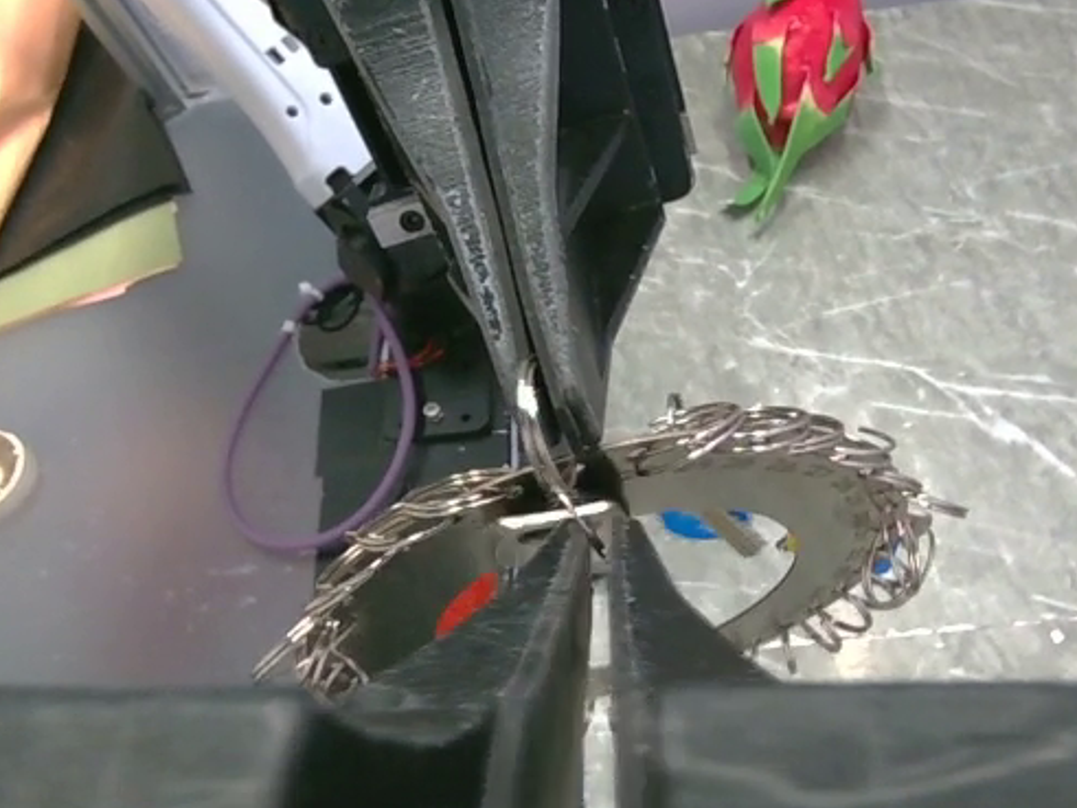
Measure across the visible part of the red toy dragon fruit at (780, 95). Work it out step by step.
True size: about 7.9 cm
Edges: (736, 97), (852, 93)
Apparent size = sqrt((852 - 736)^2 + (97 - 93)^2) = 116 px
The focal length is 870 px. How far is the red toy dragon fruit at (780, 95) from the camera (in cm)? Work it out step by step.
Depth = focal length * true size / apparent size = 870 * 7.9 / 116 = 59.2 cm
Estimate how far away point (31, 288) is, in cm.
64.8
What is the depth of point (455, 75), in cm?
14.8
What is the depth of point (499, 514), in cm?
15.3
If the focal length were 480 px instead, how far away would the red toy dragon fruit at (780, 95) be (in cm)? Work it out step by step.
Depth = focal length * true size / apparent size = 480 * 7.9 / 116 = 32.7 cm
